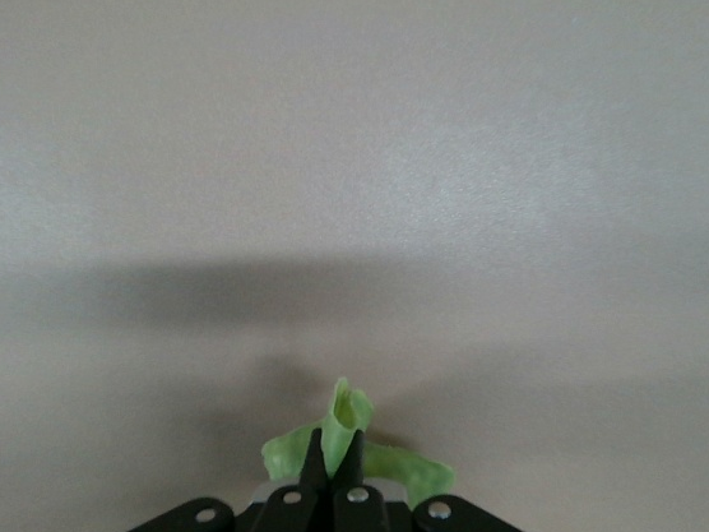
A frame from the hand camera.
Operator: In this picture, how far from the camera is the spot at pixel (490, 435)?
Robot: 21.4 centimetres
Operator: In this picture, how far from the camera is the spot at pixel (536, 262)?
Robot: 21.0 centimetres
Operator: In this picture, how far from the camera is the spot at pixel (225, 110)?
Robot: 21.1 centimetres
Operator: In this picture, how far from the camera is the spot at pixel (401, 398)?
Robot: 21.4 centimetres
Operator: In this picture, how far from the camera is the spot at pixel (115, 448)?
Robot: 22.0 centimetres
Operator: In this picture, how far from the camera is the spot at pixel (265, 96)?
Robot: 21.0 centimetres
